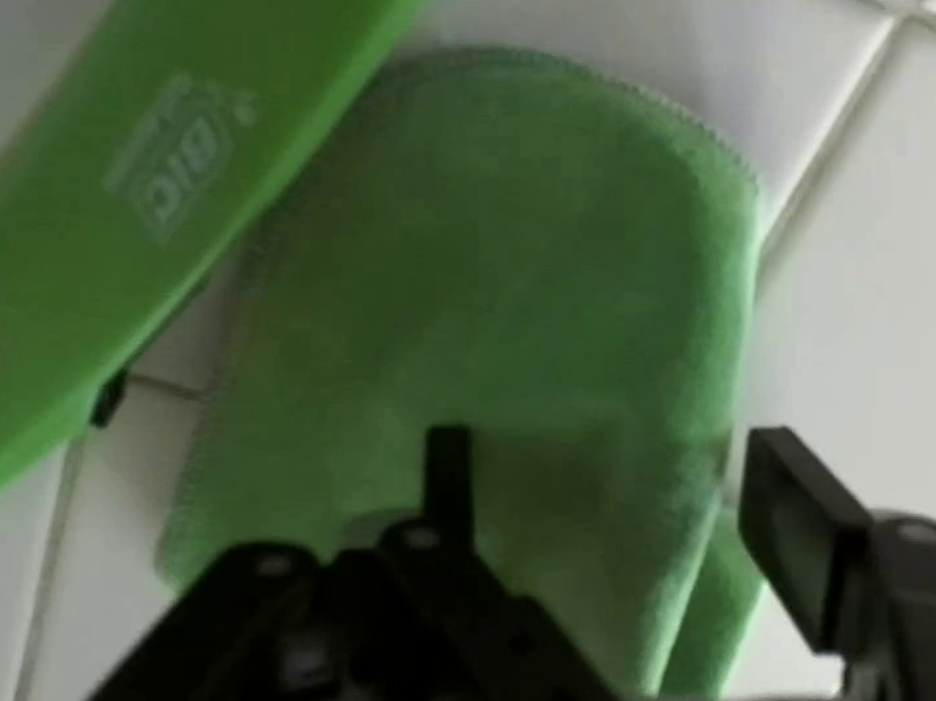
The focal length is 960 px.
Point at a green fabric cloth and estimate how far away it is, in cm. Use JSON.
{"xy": [503, 276], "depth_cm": 15.6}
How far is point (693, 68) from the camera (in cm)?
15.9
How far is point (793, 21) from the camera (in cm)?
15.5
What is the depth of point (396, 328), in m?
0.163
